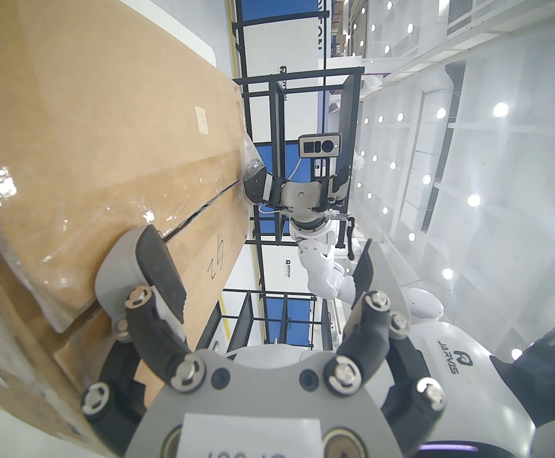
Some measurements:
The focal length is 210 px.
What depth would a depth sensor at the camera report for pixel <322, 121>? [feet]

9.0 ft

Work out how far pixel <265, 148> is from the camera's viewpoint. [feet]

9.5 ft

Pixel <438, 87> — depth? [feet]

11.7 ft

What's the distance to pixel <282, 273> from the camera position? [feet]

12.3 ft

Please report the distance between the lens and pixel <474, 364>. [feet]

1.2 ft

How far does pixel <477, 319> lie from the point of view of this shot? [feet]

11.5 ft

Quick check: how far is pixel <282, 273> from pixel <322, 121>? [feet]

8.1 ft

